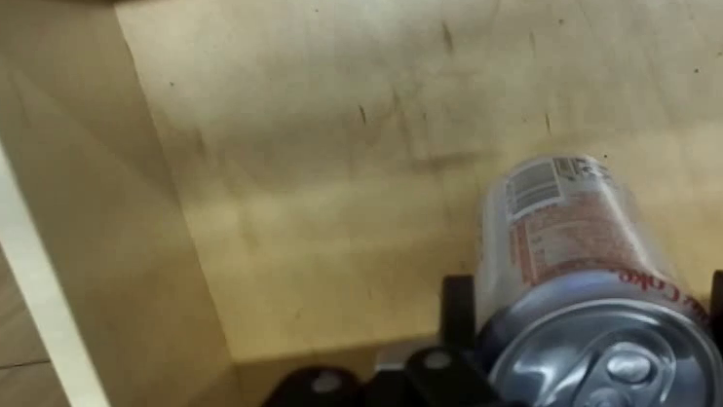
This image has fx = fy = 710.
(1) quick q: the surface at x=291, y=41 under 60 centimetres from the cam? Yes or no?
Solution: yes
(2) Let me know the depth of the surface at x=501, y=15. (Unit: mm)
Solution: 273 millimetres
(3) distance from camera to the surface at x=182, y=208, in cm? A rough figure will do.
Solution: 32 centimetres
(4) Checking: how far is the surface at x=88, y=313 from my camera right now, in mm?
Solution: 256 millimetres
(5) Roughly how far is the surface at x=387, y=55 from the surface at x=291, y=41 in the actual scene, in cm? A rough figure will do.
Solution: 4 centimetres
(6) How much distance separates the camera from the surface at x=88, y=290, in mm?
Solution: 258 millimetres
